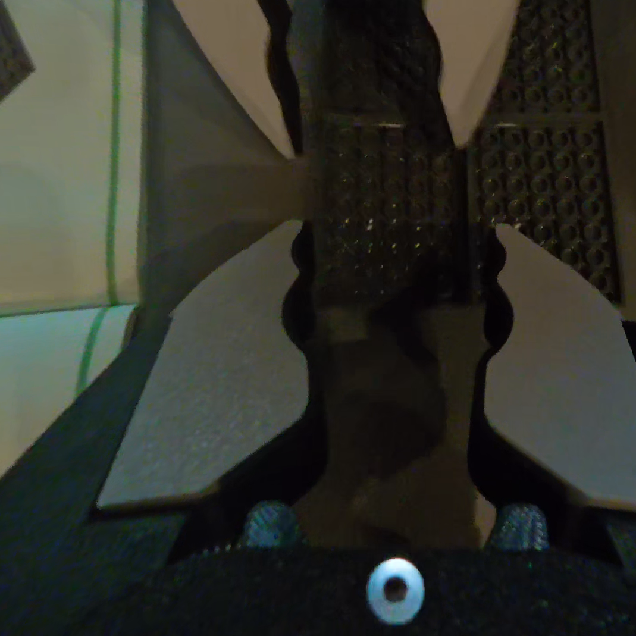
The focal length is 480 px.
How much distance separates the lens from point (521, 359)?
0.079 metres

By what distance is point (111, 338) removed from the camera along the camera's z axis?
0.147m

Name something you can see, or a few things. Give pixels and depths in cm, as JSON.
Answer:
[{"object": "dark studded Lego plate", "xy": [389, 215], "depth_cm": 15.3}]

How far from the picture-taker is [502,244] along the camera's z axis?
0.106 metres

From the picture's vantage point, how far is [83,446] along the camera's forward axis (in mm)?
77

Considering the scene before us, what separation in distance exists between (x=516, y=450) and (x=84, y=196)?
0.150 metres

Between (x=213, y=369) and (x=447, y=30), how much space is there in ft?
0.316

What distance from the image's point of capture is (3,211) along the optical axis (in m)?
0.165

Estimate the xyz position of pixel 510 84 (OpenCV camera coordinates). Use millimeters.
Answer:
(67, -82, 148)

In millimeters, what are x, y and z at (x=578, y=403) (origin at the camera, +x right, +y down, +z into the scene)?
(41, 13, 71)

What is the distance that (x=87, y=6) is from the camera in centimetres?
17.1

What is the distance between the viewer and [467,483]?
150 millimetres

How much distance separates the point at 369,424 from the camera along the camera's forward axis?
154 millimetres
